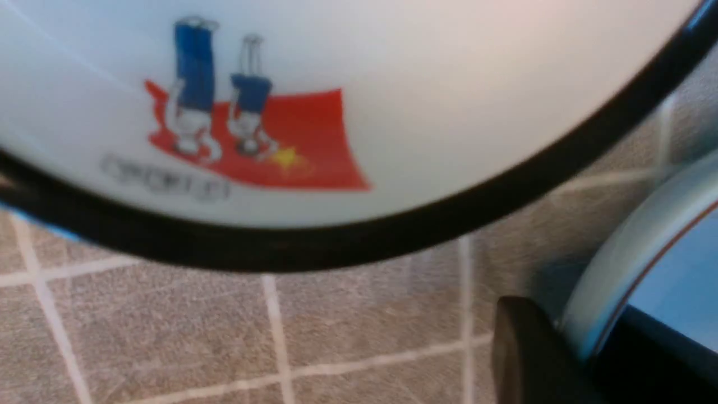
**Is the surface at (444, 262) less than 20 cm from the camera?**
Yes

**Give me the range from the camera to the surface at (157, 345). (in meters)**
It's about 0.12 m away.

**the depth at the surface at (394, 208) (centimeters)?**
About 7 cm from the camera.

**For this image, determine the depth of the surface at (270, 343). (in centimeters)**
13 cm.

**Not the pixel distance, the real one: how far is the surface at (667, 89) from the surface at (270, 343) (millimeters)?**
Around 100 mm.

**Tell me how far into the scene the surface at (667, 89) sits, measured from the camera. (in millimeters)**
Around 61 mm.

